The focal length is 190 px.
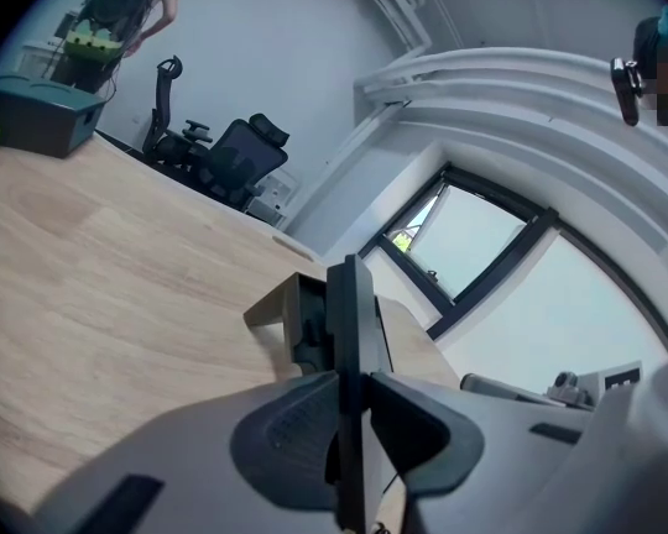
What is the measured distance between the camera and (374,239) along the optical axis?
5.020 feet

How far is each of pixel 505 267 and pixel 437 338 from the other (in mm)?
543

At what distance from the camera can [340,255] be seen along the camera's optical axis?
1.531m

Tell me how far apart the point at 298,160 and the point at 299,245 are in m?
1.833

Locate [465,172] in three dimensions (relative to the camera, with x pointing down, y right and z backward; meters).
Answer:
(-0.757, 0.994, -1.175)

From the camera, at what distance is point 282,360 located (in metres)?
0.176

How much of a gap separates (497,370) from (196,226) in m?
1.289

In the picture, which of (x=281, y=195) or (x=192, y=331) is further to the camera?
(x=281, y=195)

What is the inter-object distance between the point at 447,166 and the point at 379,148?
665mm

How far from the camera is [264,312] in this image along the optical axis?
16.2 cm

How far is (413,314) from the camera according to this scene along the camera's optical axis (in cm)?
111.3

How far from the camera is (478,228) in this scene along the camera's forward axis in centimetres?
112.1

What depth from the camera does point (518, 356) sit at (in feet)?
2.075

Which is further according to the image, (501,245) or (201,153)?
(201,153)

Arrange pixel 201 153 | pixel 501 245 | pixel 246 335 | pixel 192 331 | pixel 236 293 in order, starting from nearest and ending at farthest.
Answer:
pixel 192 331, pixel 246 335, pixel 236 293, pixel 501 245, pixel 201 153

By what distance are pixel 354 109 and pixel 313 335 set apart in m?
2.415

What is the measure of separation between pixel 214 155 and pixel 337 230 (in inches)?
41.86

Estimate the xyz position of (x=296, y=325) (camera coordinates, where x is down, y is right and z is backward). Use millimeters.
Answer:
(39, -26, -122)

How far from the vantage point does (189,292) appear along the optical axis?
15.9 centimetres

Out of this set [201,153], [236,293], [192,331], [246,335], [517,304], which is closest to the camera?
[192,331]

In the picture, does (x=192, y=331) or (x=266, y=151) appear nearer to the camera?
(x=192, y=331)

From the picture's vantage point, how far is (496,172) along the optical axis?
900 millimetres

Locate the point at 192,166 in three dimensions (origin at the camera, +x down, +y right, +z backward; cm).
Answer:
(-71.5, -99.3, -108.3)
